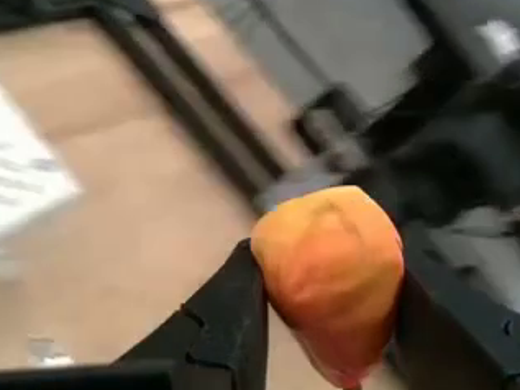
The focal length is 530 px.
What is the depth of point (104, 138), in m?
0.517
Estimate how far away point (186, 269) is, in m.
0.493
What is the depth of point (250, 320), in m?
0.074
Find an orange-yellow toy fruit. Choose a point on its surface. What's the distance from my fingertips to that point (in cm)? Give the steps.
Where the fingertips would meet: at (330, 263), depth ≈ 11.0 cm
Orange-yellow toy fruit: at (327, 240), depth ≈ 9.2 cm
Ahead = object depth − fingertip depth = 9.2 − 11.0 = -1.8 cm
Right of the fingertips ≈ -0.2 cm
Down from the fingertips ≈ -0.7 cm
Distance = √(ahead² + right² + down²) = √((-1.8)² + (-0.2)² + (-0.7)²) = 1.9 cm
